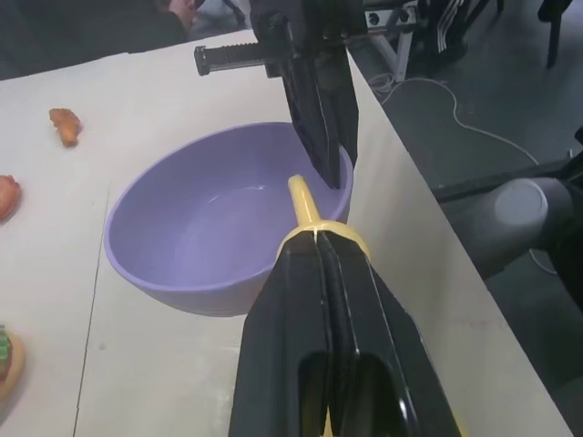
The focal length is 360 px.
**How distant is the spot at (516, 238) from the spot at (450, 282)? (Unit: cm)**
19.5 centimeters

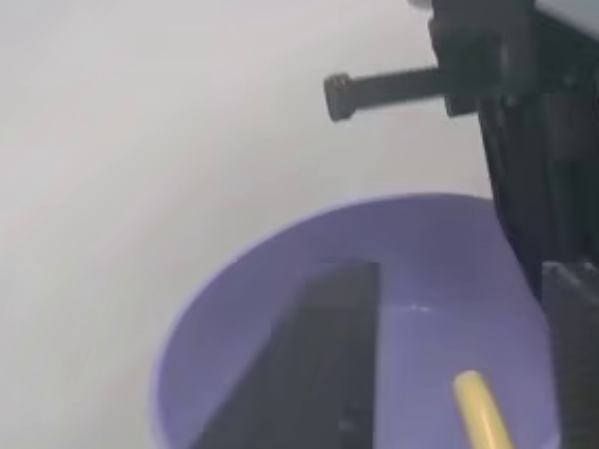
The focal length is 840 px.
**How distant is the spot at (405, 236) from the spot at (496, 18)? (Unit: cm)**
11.1 centimeters

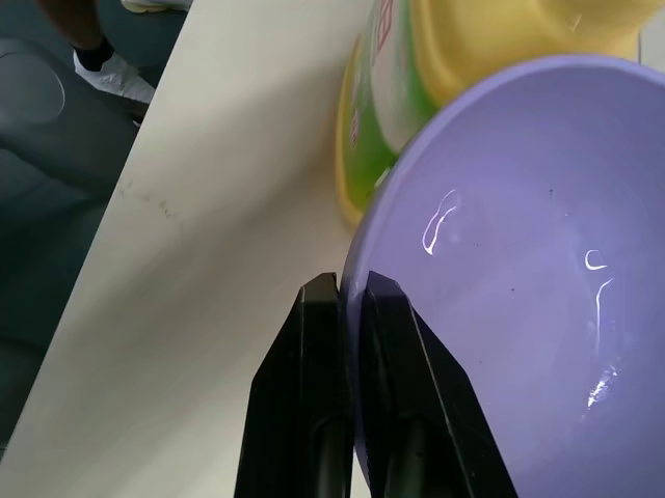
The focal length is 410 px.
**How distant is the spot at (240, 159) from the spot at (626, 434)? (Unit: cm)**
23.0 centimeters

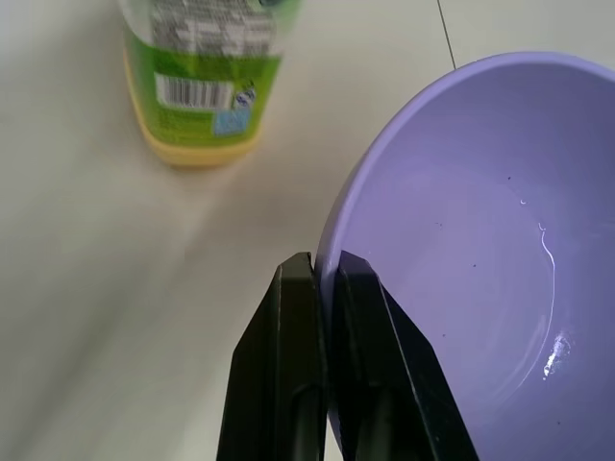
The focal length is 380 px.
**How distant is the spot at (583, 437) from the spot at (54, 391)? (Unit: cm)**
22.1 centimeters

